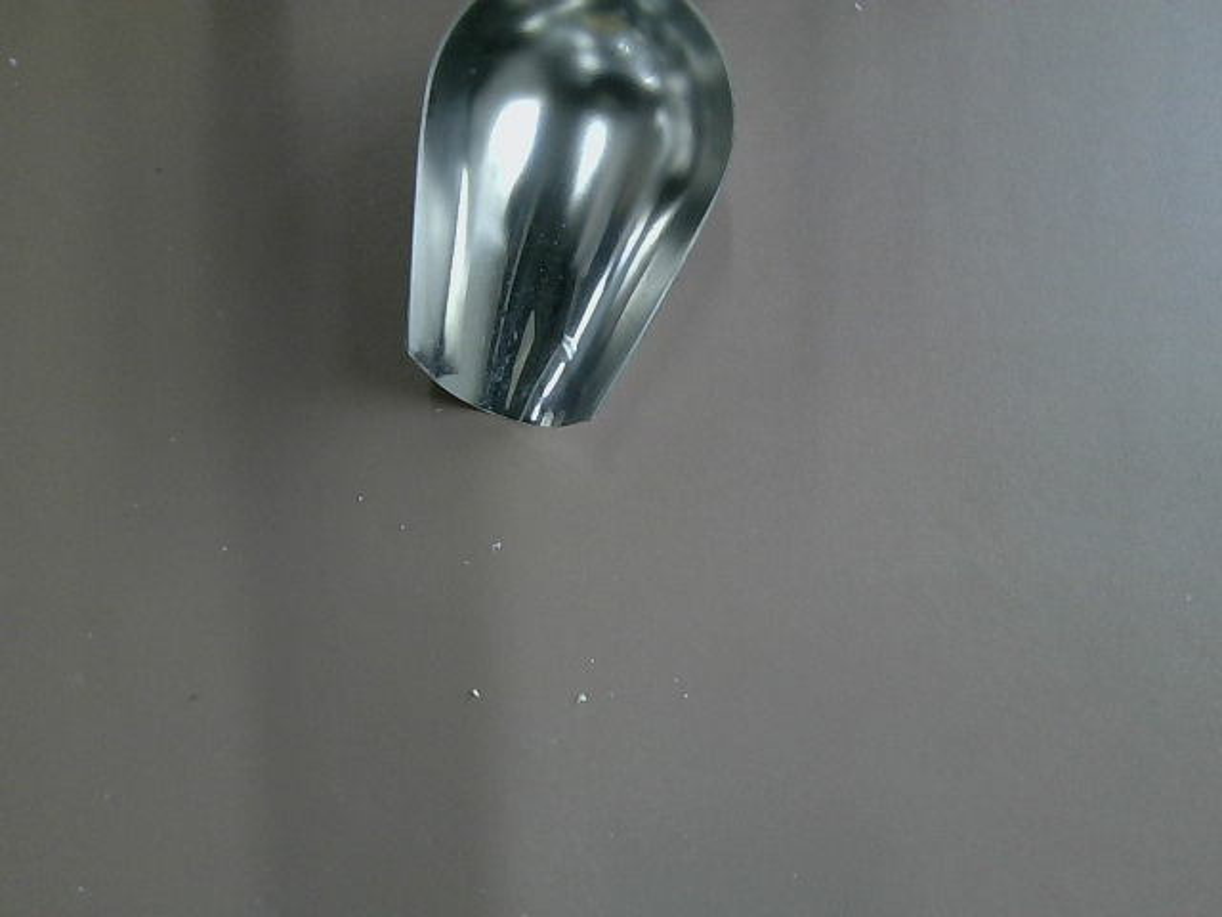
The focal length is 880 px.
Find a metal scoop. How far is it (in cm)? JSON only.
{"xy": [571, 211], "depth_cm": 29.2}
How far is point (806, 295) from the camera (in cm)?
31.4
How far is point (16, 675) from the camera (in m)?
0.33
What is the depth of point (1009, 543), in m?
0.32
